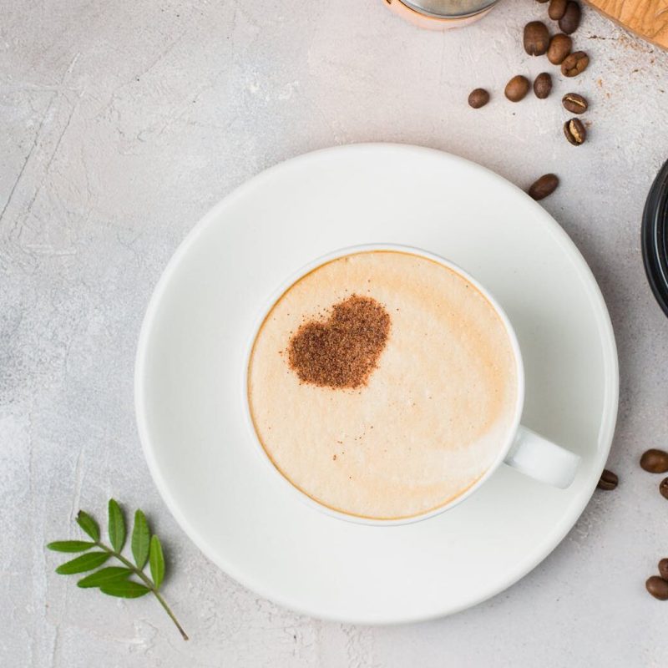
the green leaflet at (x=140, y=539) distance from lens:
0.42 m
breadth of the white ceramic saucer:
0.15 m
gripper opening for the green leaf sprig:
0.03 m
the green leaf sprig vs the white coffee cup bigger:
the white coffee cup
